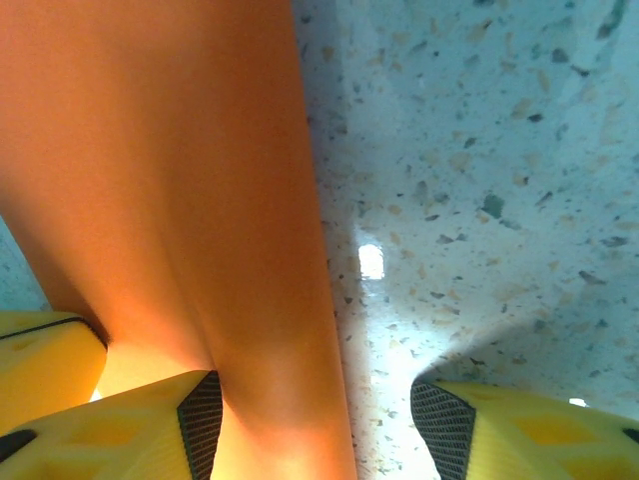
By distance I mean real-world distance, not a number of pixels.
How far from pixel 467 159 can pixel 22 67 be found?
8.4cm

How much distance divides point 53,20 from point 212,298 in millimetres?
57

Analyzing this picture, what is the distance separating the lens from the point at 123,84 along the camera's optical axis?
0.068 m

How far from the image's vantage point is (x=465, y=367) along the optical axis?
82 millimetres

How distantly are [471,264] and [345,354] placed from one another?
36 mm

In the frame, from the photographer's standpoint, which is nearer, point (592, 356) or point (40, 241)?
point (592, 356)

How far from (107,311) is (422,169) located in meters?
0.088

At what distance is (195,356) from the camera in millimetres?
97

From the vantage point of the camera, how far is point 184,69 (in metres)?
0.061

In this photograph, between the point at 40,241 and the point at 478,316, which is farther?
the point at 40,241

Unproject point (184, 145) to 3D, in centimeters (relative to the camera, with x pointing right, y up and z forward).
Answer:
(-2.4, 1.7, 6.7)

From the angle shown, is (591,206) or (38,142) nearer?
(591,206)

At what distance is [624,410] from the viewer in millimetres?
76

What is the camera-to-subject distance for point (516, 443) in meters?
0.058

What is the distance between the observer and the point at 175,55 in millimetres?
60

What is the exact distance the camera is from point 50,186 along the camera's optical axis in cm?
8.8

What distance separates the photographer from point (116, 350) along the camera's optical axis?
111 millimetres

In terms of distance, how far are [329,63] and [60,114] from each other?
0.056 m

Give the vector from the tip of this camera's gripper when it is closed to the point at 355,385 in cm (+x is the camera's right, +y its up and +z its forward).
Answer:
(0.7, 0.1, 0.1)

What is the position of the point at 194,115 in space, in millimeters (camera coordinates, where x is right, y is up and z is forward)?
(-21, 21, 64)

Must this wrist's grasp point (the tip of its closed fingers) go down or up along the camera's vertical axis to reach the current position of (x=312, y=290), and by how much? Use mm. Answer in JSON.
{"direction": "up", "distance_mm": 25}

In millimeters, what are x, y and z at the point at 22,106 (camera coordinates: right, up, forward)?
(-61, 28, 79)

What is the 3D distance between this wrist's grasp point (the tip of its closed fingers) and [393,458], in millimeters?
31

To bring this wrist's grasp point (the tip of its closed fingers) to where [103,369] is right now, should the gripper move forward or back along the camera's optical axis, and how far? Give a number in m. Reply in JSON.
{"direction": "forward", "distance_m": 0.018}

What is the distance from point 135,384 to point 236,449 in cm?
3.7
